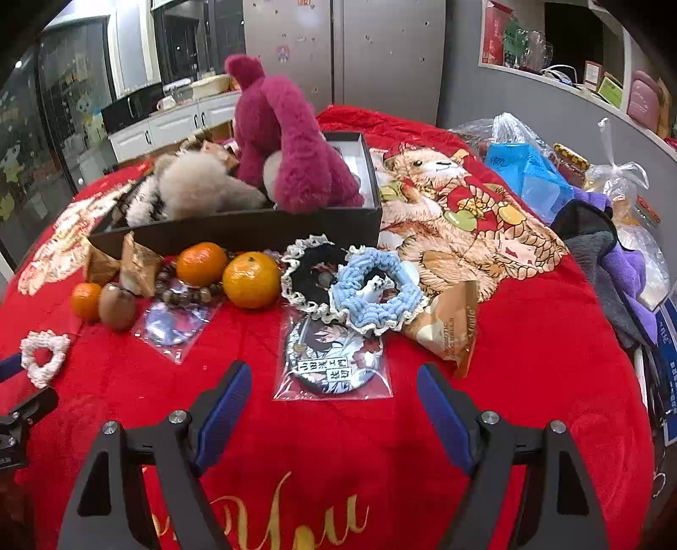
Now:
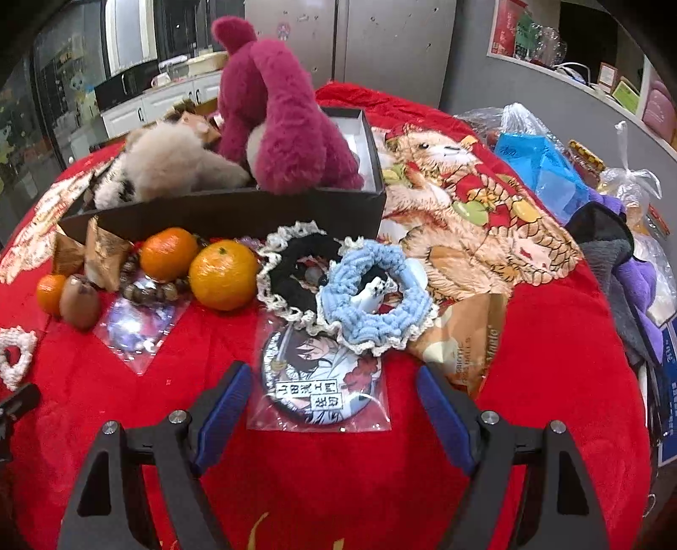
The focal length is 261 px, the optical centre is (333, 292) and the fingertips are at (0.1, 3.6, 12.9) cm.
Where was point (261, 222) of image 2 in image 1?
[277, 237]
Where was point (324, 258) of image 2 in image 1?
[334, 265]
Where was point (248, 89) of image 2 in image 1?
[261, 122]
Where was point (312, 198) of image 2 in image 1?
[321, 215]
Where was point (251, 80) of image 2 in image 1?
[264, 114]
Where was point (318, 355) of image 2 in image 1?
[332, 338]
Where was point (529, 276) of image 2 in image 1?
[514, 272]
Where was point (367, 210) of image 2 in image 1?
[367, 223]
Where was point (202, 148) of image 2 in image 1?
[226, 175]
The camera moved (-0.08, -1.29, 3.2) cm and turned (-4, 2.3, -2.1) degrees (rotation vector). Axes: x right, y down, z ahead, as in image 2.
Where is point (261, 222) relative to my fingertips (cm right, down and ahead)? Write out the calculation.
Same point in image 1: (277, 237)
Lens distortion: small
Corrected for the turn = (277, 237) rotated by (4, -2.3, 2.1) degrees = (267, 215)
Parallax in y = 215 − 222 = -7 px, too small to triangulate
Depth by eye ≈ 16.0 cm
Right of the camera ≈ -4.6 cm
Down from the camera ≈ -4.5 cm
From the fingertips = (right, down, depth) − fingertips = (-4.6, -4.5, 16.0) − (0.1, 3.6, 12.9) = (-4.7, -8.1, 3.1) cm
Would the fingertips close on that exact spot? no
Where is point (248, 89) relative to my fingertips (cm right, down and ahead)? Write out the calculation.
Same point in image 1: (261, 122)
Lens distortion: too large to triangulate
Depth by eye ≈ 14.6 cm
Right of the camera ≈ -6.5 cm
Down from the camera ≈ -15.5 cm
From the fingertips = (right, down, depth) − fingertips = (-6.5, -15.5, 14.6) − (0.1, 3.6, 12.9) = (-6.6, -19.1, 1.7) cm
Would the fingertips close on that exact spot? no
